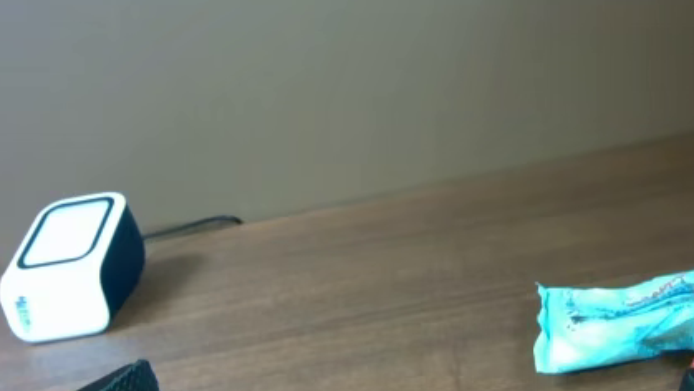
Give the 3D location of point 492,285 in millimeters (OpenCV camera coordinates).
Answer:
(120, 74, 428)

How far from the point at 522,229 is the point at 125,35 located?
17.20 inches

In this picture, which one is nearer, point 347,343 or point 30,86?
point 347,343

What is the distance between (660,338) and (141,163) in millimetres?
535

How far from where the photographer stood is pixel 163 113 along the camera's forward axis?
59.9 centimetres

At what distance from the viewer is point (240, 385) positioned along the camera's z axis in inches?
15.46

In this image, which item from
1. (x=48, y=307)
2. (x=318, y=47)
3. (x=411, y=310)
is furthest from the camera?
(x=318, y=47)

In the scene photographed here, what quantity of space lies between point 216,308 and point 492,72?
1.242 ft

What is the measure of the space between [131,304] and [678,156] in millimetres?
596

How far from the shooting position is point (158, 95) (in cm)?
59.1

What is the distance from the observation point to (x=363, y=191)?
64.3 centimetres

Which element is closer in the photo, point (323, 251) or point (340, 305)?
point (340, 305)

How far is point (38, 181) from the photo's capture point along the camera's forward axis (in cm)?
62.7

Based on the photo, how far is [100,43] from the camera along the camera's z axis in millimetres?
568

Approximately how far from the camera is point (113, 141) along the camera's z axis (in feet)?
2.004

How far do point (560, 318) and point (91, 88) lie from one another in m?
0.508

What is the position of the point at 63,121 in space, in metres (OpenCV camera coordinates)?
(-0.292, -0.077, 0.600)

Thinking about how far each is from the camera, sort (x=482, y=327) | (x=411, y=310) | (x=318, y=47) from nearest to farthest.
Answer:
(x=482, y=327)
(x=411, y=310)
(x=318, y=47)

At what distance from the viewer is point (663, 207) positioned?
0.477m

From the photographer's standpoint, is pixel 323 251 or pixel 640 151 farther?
pixel 640 151

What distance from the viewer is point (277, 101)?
1.957 ft

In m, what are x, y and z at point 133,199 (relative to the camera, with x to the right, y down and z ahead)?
(-0.237, 0.005, 0.640)

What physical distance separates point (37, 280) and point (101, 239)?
0.191ft
